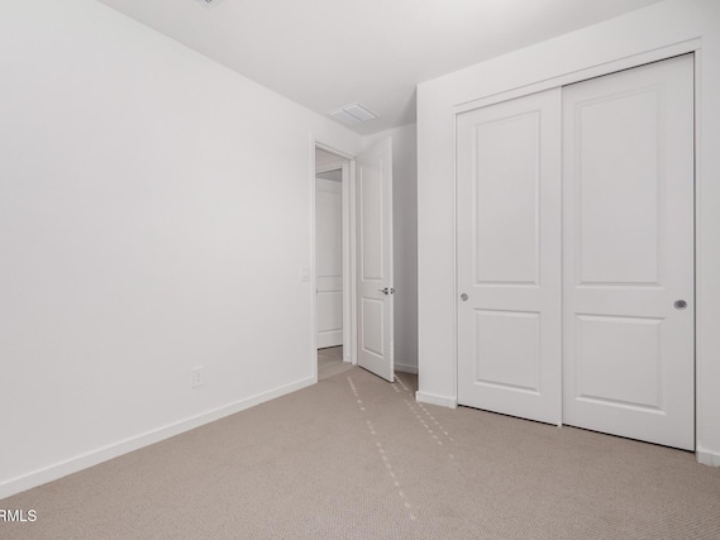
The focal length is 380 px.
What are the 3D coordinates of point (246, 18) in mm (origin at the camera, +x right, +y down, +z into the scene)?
(-687, -1514, 2298)

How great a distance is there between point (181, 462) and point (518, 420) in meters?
2.19

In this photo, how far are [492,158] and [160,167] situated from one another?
2292 millimetres

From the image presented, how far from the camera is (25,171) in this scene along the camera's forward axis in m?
1.85

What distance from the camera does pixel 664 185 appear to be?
7.46 feet

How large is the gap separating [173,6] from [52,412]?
2.31 m

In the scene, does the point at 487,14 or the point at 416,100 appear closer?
the point at 487,14

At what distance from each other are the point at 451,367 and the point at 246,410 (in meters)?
1.61

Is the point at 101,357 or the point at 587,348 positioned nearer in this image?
the point at 101,357

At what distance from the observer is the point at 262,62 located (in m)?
2.80

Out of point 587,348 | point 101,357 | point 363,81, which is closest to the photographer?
point 101,357

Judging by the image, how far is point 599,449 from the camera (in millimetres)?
2278

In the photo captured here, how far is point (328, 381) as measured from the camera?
12.2 feet

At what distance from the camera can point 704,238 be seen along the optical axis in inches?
83.5

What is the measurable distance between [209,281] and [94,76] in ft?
4.50

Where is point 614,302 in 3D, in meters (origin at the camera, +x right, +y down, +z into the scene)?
(1.59, 0.21, 2.45)

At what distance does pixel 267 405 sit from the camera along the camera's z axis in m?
3.04

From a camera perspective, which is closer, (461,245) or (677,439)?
(677,439)

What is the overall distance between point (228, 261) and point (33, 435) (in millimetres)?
1473

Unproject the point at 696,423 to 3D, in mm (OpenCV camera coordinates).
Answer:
(1868, 851, 2179)

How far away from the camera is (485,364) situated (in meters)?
2.90

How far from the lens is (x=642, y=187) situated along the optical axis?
2.34m

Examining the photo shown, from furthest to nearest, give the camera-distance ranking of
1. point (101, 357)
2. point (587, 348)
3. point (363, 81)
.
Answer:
1. point (363, 81)
2. point (587, 348)
3. point (101, 357)
